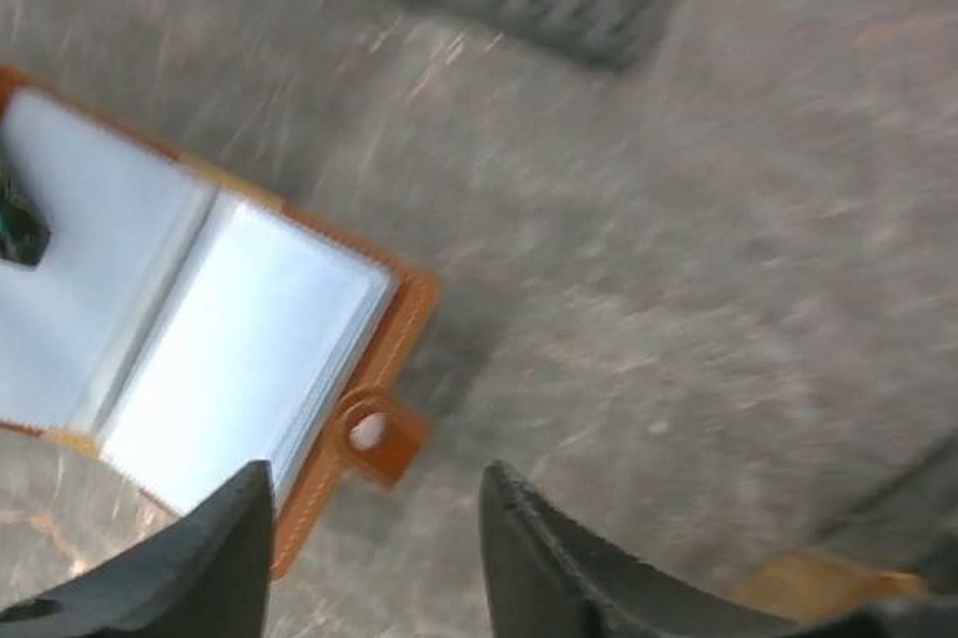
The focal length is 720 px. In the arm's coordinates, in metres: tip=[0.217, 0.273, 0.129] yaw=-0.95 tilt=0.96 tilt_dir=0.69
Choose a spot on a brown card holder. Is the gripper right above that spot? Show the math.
Brown card holder: at (380, 461)
Where the gripper would land: (401, 465)
Gap right in the picture ~ -0.007 m
Gap up in the picture ~ 0.001 m
Picture right, in the arm's axes = (cos(yaw), sin(yaw)) = (cos(-0.95), sin(-0.95)) = (0.582, -0.813)
Picture up, in the arm's axes = (-sin(yaw), cos(yaw)) = (0.813, 0.582)
Move = gap right * picture right + gap up * picture up = -0.007 * (0.582, -0.813) + 0.001 * (0.813, 0.582) = (-0.003, 0.006) m
Target = tip + move = (0.217, 0.273) + (-0.003, 0.006) = (0.214, 0.279) m
Length of the move = sqrt((-0.003)**2 + 0.006**2) = 0.007 m
Lined up (within 0.02 m)? 0.007 < 0.02, so yes
